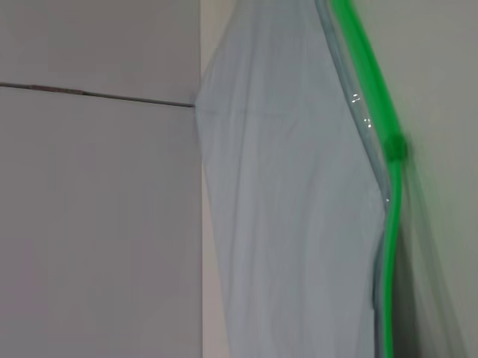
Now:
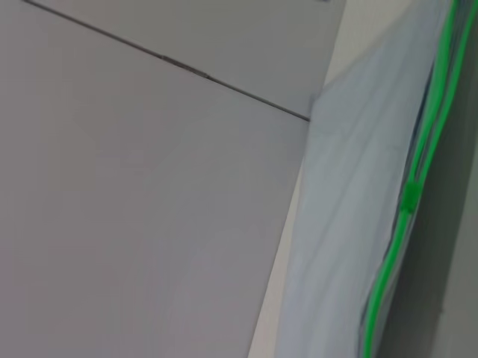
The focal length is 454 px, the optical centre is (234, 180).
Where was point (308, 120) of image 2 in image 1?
[193, 106]
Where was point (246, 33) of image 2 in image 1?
[108, 40]
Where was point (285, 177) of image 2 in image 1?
[188, 166]
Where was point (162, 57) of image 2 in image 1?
[30, 87]
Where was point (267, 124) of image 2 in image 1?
[155, 121]
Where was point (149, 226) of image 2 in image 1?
[67, 252]
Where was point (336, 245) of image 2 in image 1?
[239, 218]
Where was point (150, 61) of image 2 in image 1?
[19, 94]
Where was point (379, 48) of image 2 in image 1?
[230, 26]
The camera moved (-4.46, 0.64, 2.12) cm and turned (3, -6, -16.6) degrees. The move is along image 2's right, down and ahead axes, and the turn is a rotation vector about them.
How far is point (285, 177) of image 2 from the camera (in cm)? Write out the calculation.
Same point in image 1: (188, 166)
Lens distortion: small
With the camera's turn undone = (188, 166) rotated by (-3, 6, 16.6) degrees = (238, 184)
Disparity in x = 238 − 285 = -47 px
Pixels from centre = 238 − 234 = 4 px
Depth = (focal length × move right − pixels from centre × move ahead) / disparity = (454 × (-4.46) − 4 × 2.12) / (-47) = (-2024.84 − 8.48) / (-47) = -2033.32 / (-47) = 43.3 cm
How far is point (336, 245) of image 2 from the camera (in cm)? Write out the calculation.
Same point in image 1: (239, 218)
Lens distortion: small
With the camera's turn undone = (239, 218) rotated by (-3, 6, 16.6) degrees = (272, 249)
Disparity in x = 272 − 336 = -64 px
Pixels from centre = 272 − 234 = 38 px
Depth = (focal length × move right − pixels from centre × move ahead) / disparity = (454 × (-4.46) − 38 × 2.12) / (-64) = (-2024.84 − 80.56) / (-64) = -2105.4 / (-64) = 32.9 cm
